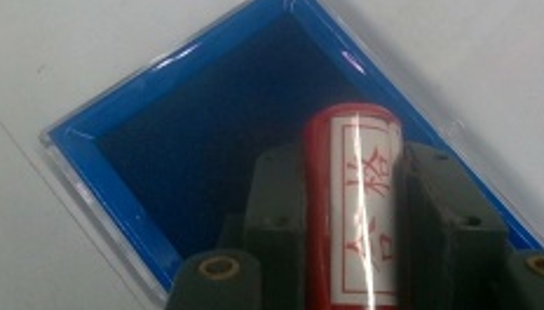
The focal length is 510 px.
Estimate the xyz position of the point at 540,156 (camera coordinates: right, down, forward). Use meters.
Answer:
(0.086, 0.000, 0.158)

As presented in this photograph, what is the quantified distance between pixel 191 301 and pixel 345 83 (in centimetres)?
9.5

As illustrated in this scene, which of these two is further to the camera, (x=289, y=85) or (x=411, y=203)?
(x=289, y=85)

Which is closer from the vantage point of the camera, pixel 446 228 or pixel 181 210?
pixel 446 228

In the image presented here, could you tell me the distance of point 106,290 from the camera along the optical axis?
13.9 centimetres

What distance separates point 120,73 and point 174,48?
18 millimetres

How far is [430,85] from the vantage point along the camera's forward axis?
163 mm

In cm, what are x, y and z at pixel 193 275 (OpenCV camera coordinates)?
(-1.0, 1.6, 6.8)

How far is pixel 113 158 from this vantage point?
0.438 feet

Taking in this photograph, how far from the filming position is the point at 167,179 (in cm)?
13.3

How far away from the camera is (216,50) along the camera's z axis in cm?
14.5

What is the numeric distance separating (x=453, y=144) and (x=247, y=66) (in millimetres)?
69

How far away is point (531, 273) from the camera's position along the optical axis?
6.6cm

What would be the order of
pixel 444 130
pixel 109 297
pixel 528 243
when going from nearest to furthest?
pixel 528 243 < pixel 109 297 < pixel 444 130

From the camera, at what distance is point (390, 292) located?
8.3cm

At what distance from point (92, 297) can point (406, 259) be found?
0.09 metres

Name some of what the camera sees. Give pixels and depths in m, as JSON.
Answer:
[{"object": "white label", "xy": [352, 219], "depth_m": 0.086}]

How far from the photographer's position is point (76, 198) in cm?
14.5
